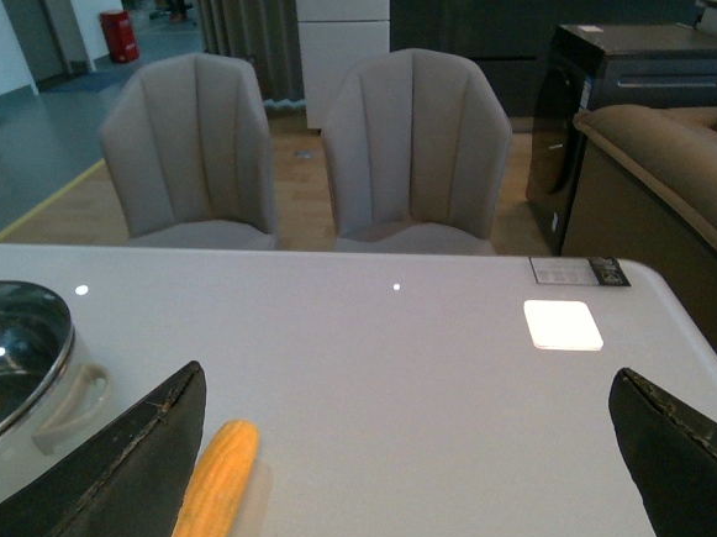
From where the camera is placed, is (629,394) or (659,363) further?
(659,363)

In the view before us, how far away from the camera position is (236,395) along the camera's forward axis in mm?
553

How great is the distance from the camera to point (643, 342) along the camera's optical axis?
2.052 ft

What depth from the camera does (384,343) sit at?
2.073 ft

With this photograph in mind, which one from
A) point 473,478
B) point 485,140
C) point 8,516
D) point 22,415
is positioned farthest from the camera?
point 485,140

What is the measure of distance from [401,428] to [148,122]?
1.061m

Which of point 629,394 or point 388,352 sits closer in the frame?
point 629,394

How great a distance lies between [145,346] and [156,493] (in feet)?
1.987

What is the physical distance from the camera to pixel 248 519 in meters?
0.421

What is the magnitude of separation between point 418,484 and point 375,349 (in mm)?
195

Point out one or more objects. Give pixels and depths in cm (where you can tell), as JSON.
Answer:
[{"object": "brown sofa", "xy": [675, 194]}, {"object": "corn", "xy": [214, 489], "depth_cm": 39.7}]

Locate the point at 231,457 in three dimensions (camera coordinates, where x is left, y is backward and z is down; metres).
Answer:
(0.110, -0.425, 0.164)

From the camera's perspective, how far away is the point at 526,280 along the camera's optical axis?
744 millimetres

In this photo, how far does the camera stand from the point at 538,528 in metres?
0.418

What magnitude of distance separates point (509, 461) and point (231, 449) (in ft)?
0.870

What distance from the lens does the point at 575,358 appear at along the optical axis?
60.3 centimetres

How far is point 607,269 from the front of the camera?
76.1 centimetres

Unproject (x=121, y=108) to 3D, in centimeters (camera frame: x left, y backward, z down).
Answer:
(57.1, -118.9, -38.7)
